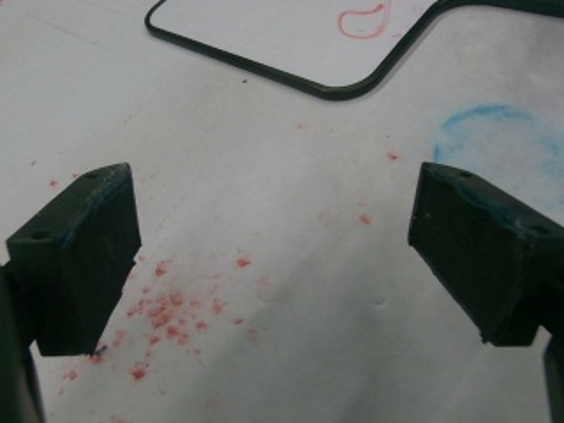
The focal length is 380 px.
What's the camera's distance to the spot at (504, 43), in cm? 16.5 cm from the camera.
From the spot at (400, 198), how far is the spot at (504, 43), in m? Straight line: 0.088 m.
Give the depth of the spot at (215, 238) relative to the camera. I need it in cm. Around 14.4 cm.
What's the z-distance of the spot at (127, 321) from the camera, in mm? 133 mm or so.
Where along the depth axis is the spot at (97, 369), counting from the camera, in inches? Maybe 5.0 in.
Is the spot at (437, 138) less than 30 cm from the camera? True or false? true
